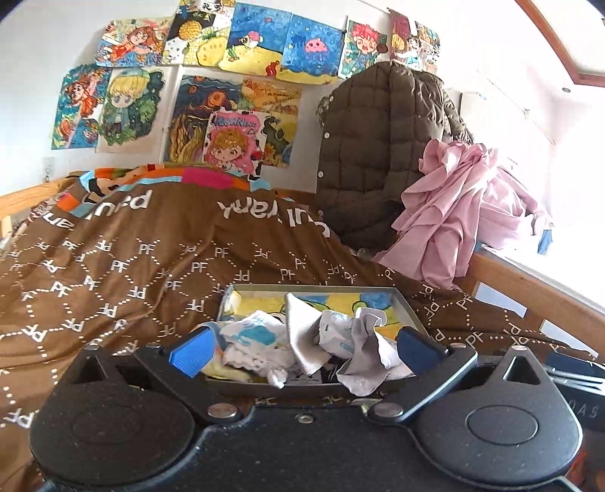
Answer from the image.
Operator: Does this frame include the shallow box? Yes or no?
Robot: yes
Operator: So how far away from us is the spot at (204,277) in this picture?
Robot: 546 mm
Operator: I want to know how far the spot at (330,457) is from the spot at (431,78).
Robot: 1064 mm
